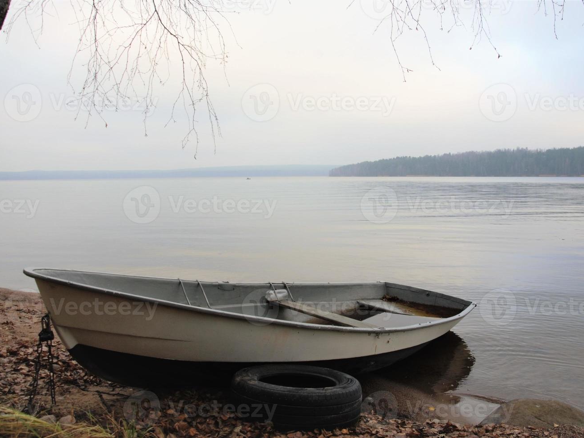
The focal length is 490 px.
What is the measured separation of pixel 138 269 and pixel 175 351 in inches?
472

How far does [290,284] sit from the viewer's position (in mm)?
8391

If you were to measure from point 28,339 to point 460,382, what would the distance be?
6551 millimetres

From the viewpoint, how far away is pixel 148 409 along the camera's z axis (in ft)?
16.5

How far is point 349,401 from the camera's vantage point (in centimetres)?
497

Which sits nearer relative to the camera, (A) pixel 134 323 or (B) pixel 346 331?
(A) pixel 134 323

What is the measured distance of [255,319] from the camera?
209 inches

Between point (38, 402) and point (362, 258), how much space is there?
14903 millimetres

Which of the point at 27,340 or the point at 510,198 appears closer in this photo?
the point at 27,340

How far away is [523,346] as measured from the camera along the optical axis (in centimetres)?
918

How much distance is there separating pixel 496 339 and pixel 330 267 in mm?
8146

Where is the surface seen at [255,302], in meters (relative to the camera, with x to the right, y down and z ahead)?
(-0.57, 1.30, 7.70)

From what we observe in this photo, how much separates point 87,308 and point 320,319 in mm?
3926

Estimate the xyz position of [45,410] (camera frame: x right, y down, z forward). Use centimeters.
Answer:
(-228, 178, 457)

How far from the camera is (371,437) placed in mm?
4857

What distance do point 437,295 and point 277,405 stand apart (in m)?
5.46

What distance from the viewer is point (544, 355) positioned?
8821 mm

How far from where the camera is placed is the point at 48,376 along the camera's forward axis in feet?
18.2

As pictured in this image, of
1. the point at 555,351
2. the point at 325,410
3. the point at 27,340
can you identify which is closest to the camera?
the point at 325,410

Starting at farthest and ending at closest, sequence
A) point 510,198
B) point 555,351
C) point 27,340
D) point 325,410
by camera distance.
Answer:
point 510,198 > point 555,351 > point 27,340 > point 325,410

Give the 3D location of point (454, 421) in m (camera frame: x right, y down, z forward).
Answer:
(2.04, 2.55, 6.18)

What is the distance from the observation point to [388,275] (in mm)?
15436

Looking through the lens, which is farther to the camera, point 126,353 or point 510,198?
point 510,198
